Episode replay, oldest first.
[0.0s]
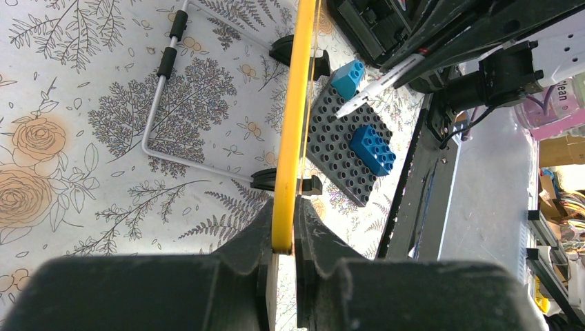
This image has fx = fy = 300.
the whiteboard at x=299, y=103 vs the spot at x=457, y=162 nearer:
whiteboard at x=299, y=103
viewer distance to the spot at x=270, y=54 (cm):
32.1
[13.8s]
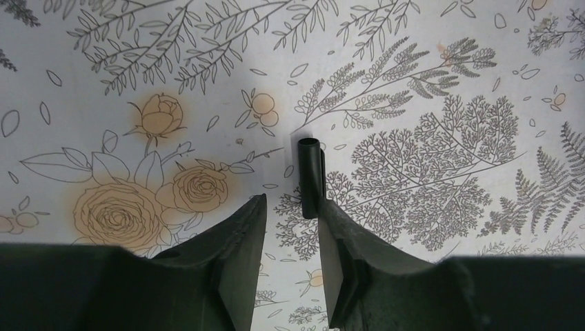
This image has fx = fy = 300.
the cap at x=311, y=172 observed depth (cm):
14.7
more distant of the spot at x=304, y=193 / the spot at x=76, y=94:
spot at x=304, y=193
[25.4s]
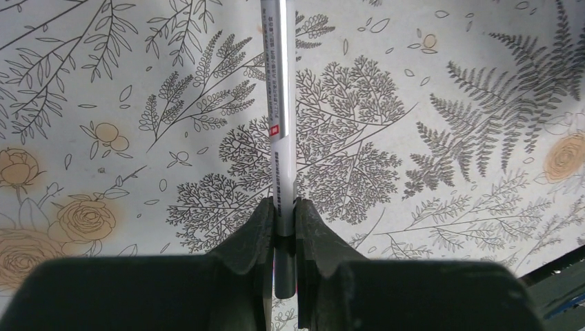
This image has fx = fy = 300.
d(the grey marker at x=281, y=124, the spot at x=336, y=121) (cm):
6.8
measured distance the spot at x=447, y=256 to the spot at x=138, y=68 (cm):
25.1
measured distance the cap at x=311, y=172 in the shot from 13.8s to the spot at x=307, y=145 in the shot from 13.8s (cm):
1.4
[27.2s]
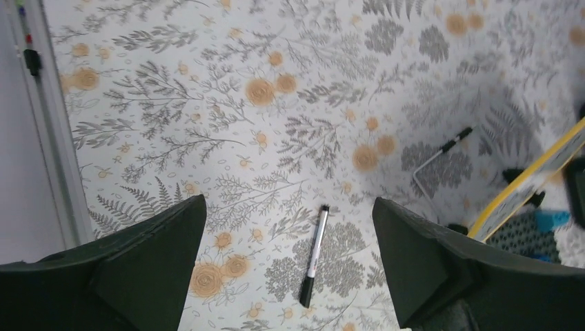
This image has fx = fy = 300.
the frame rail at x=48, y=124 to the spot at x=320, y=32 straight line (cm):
38.6
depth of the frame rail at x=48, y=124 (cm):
36.7
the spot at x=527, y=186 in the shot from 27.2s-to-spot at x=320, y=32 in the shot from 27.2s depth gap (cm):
10.1
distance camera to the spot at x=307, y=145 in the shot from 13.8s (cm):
14.1
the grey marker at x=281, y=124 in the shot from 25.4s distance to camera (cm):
10.8
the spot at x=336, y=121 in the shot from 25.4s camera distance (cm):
16.8
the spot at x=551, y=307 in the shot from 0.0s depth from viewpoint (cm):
83.4
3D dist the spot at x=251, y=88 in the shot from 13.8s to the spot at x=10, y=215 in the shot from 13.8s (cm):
12.1
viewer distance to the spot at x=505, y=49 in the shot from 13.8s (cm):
15.0
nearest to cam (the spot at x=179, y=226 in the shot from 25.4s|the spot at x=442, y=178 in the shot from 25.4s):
spot at x=179, y=226 in the shot from 25.4s
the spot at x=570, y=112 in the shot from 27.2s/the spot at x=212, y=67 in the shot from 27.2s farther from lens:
spot at x=570, y=112 in the shot from 27.2s
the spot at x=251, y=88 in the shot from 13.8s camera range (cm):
13.1
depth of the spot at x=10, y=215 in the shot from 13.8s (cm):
13.1
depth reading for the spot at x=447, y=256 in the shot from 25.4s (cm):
23.8
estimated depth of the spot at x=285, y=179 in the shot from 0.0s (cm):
9.8
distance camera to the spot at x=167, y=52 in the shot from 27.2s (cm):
39.7
